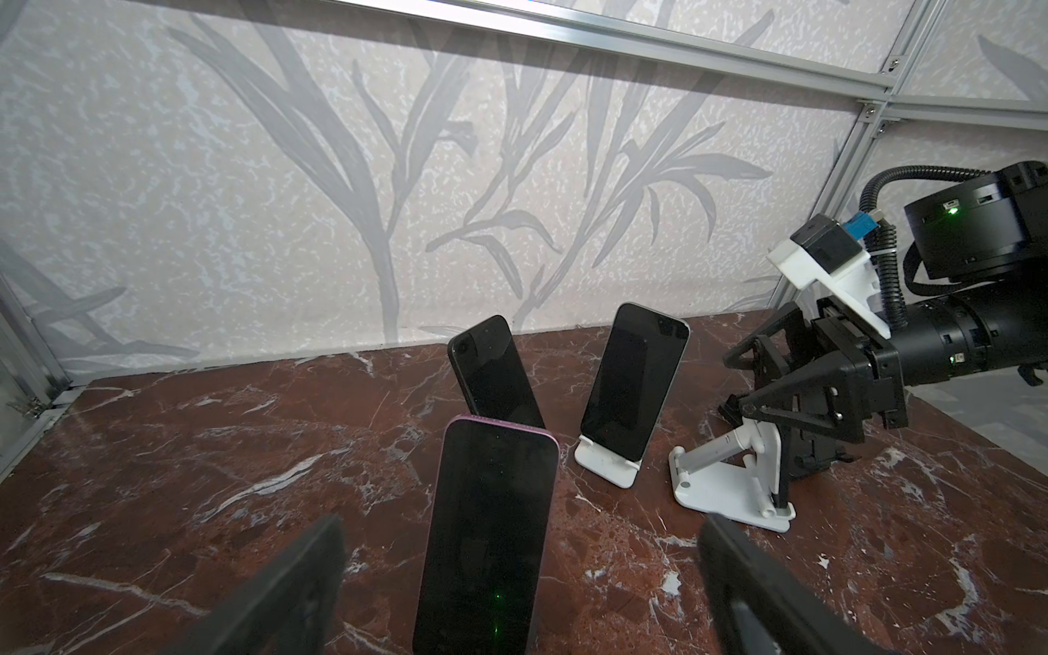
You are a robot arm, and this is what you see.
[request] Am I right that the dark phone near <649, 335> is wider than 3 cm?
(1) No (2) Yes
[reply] (2) Yes
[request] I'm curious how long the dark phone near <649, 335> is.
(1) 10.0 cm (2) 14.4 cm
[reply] (2) 14.4 cm
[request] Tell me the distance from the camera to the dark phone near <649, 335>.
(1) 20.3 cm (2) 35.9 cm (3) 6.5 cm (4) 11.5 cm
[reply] (2) 35.9 cm
